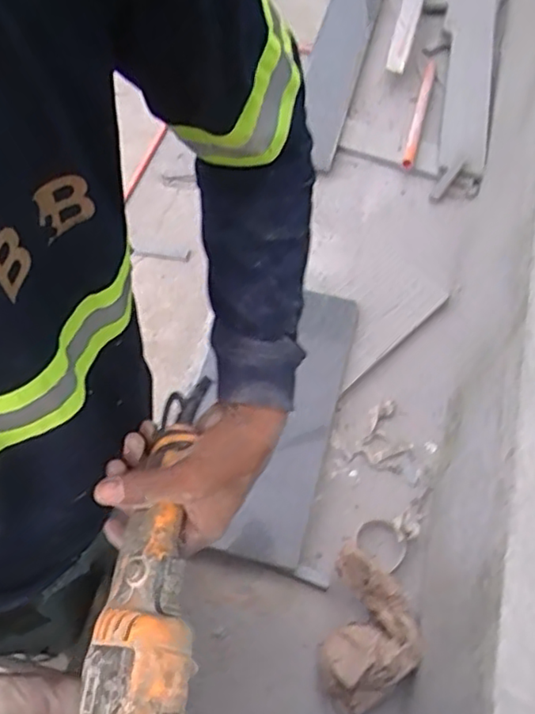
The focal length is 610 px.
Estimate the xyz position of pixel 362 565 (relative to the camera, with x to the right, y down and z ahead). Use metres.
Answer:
(0.132, 0.291, 0.839)

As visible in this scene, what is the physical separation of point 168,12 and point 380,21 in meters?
1.549

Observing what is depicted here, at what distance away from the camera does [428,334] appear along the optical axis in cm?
113.3

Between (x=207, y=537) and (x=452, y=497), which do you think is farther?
(x=452, y=497)

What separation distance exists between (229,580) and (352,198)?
2.774ft

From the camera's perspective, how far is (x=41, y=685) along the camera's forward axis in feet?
1.191

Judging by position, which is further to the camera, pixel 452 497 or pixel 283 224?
pixel 452 497

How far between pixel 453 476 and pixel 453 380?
19.8 centimetres

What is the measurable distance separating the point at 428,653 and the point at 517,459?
32.8 centimetres

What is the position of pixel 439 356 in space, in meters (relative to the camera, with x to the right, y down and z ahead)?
(0.304, 0.000, 1.085)

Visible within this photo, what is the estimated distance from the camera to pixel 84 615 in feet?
3.105

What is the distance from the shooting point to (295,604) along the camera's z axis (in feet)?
2.954

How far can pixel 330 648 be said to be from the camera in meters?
0.812

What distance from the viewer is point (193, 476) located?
1.300 ft

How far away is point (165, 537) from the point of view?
0.405 metres

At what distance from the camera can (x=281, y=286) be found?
431 millimetres

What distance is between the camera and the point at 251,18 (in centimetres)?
34.6

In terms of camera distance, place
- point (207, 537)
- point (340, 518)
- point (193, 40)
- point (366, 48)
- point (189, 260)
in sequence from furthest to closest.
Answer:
point (366, 48) > point (189, 260) > point (340, 518) > point (207, 537) > point (193, 40)

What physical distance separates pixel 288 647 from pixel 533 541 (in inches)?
17.14

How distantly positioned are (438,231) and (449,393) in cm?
42.0

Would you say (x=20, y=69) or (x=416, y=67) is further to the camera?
(x=416, y=67)

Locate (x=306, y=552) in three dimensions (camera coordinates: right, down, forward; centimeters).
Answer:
(6.2, 30.7, 94.8)

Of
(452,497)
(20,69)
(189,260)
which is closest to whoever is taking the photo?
(20,69)
